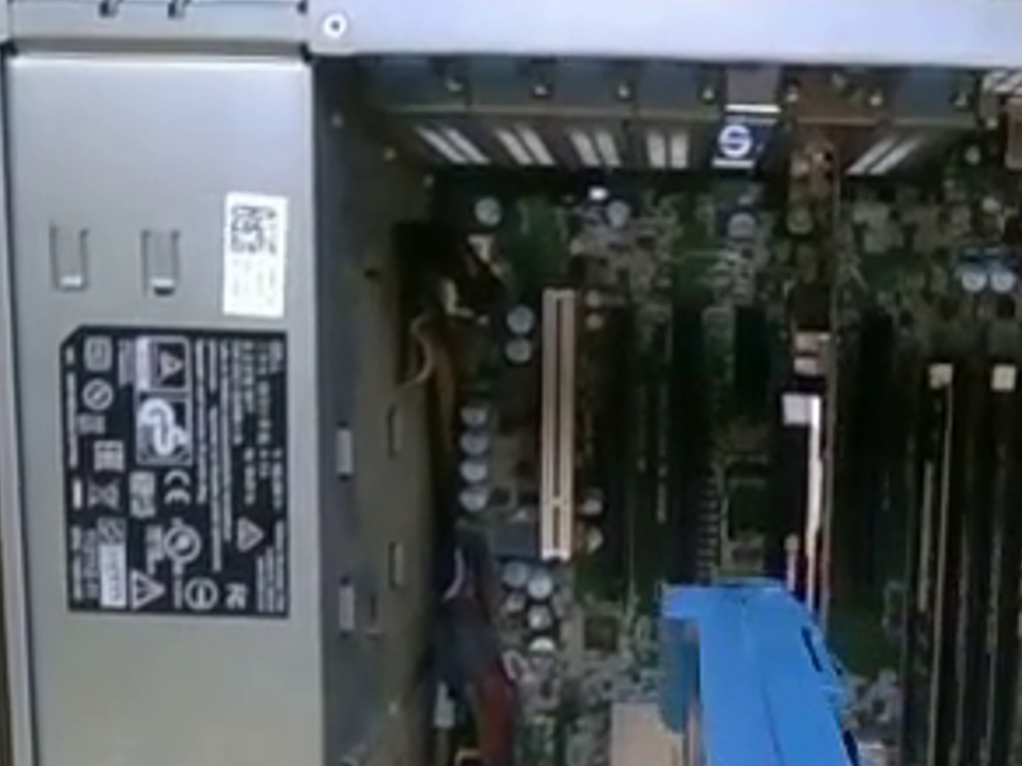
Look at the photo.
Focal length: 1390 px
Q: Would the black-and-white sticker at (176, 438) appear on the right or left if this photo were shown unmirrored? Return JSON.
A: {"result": "left"}
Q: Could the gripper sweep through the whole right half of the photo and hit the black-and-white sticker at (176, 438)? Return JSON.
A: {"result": "no"}
